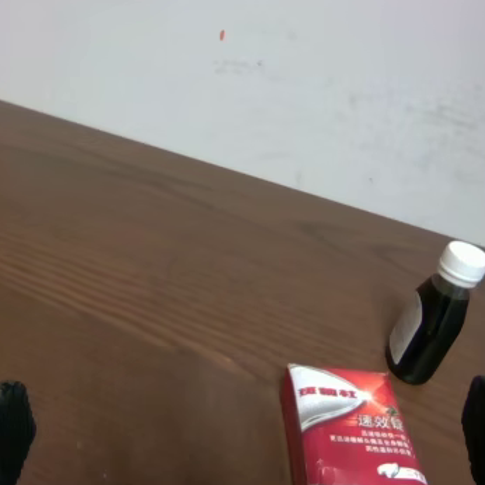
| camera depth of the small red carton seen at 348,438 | 25.3 centimetres |
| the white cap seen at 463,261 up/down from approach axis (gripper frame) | Down by 7.6 centimetres |
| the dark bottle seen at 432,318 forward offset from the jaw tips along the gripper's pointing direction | 19.9 centimetres |
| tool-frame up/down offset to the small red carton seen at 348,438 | Down by 13.8 centimetres |
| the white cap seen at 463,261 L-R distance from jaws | Right by 15.3 centimetres |
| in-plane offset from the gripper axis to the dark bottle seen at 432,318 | Right by 14.1 centimetres; down by 12.3 centimetres |
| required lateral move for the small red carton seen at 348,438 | Right |
